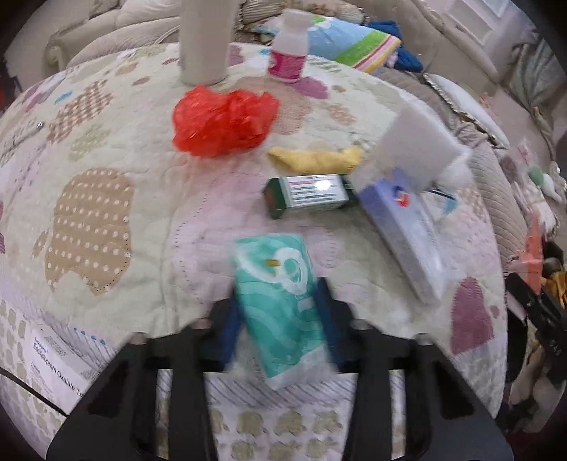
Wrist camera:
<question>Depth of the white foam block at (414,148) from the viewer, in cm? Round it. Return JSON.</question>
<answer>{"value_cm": 14}</answer>
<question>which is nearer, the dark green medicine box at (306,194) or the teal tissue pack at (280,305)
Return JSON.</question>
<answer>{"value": "teal tissue pack"}</answer>
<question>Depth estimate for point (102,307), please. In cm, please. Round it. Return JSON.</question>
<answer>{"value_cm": 10}</answer>
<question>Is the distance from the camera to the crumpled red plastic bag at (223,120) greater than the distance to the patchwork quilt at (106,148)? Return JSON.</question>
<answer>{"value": false}</answer>
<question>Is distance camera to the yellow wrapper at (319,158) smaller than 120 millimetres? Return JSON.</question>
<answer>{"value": false}</answer>
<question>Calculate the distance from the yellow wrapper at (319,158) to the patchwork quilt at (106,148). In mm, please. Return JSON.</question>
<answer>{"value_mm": 206}</answer>
